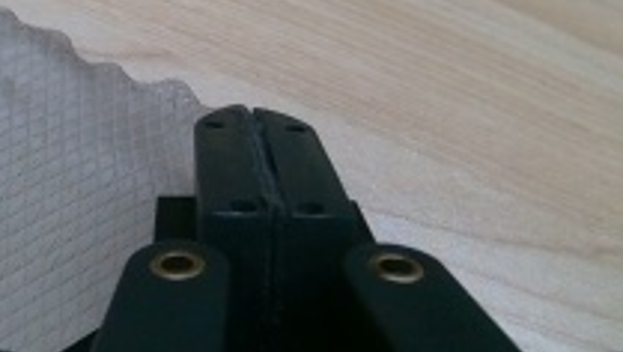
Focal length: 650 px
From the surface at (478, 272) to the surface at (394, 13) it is 68 millimeters.
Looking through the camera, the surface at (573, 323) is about 145 millimeters away.
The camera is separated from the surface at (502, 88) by 167 millimeters.
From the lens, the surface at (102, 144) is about 103 millimeters away.
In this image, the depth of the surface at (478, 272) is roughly 145 millimeters.
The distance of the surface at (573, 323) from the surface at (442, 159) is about 42 millimeters.
